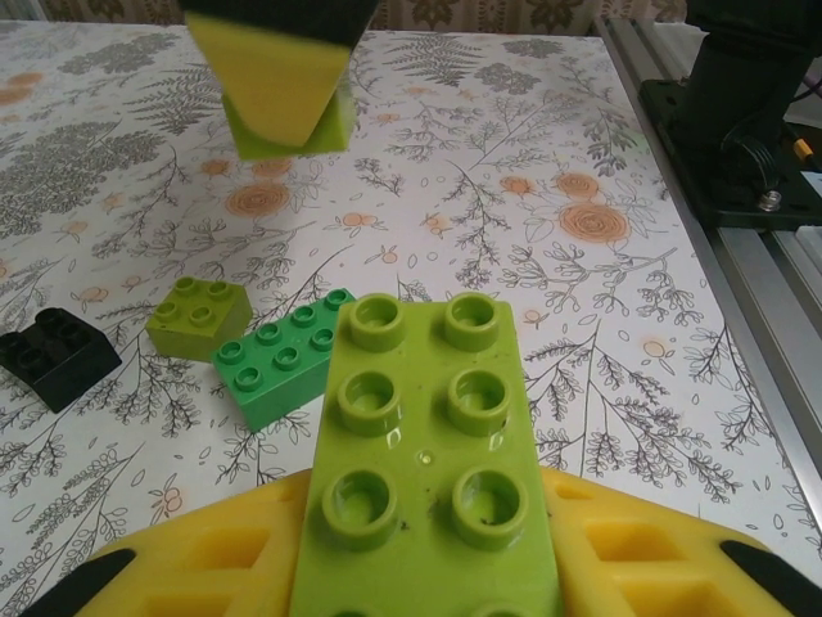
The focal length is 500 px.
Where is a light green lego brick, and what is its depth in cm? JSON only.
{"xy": [427, 519], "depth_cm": 6.3}
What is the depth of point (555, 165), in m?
0.34
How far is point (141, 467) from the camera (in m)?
0.18
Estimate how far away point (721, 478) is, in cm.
17.7
